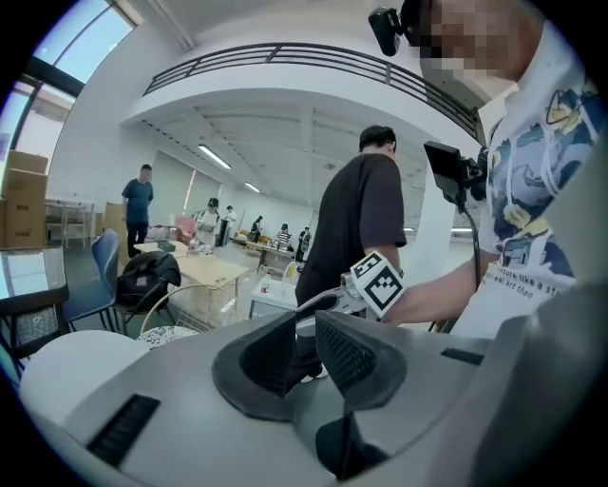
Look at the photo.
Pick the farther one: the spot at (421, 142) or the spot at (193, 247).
the spot at (193, 247)
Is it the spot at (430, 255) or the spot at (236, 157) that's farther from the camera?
the spot at (236, 157)
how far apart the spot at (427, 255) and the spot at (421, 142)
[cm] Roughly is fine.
119 cm
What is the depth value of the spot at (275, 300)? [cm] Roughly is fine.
117 cm
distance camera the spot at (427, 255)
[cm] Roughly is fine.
104 cm
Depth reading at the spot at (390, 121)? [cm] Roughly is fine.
102 cm
